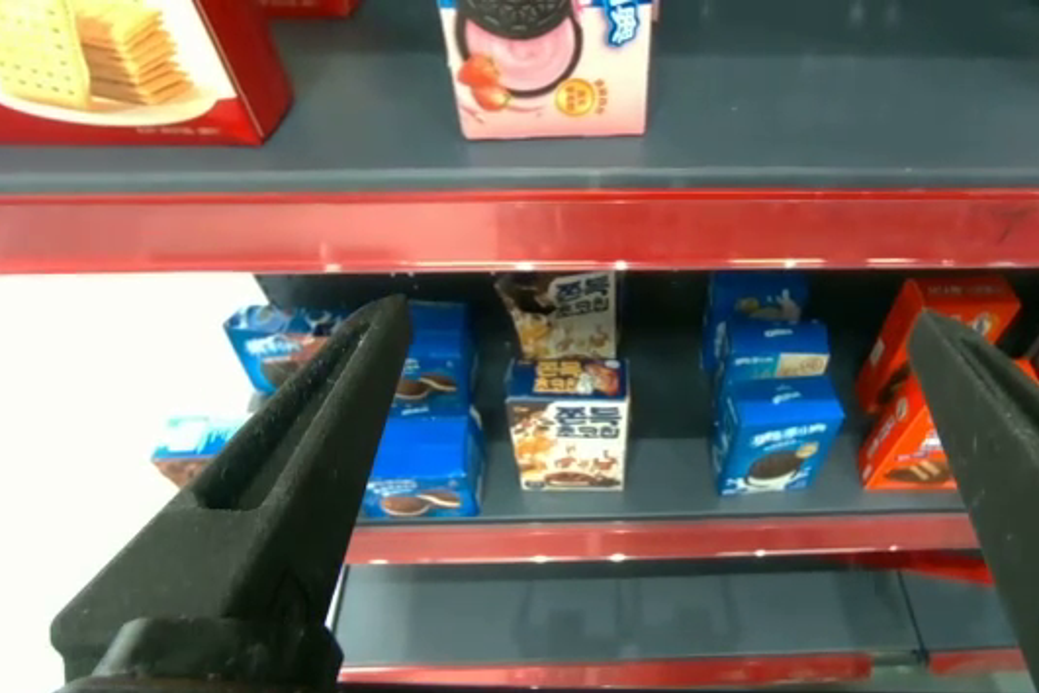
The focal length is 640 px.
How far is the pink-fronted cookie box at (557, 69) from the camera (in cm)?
30.5
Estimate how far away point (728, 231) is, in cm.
30.8
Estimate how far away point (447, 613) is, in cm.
95.8
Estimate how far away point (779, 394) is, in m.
0.592
